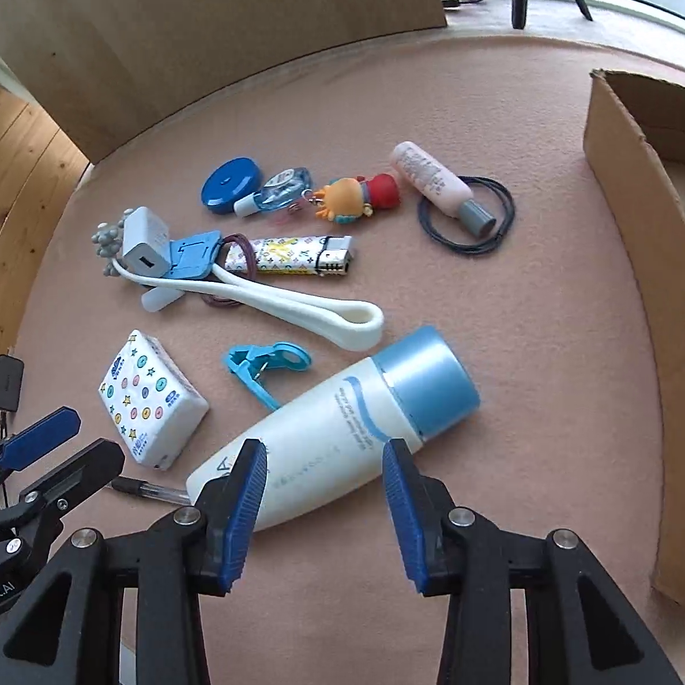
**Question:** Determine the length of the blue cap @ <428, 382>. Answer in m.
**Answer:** The estimate for the length of the blue cap @ <428, 382> is 0.041 meters.

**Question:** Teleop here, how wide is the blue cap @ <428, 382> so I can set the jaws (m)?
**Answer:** The real width of the blue cap @ <428, 382> is roughly 0.028 meters.

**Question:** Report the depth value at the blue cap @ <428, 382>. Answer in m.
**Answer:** The blue cap @ <428, 382> appears at a camera distance of 0.130 meters.

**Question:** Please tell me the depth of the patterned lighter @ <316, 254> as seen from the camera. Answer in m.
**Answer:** From the lens, the patterned lighter @ <316, 254> is about 0.187 meters away.

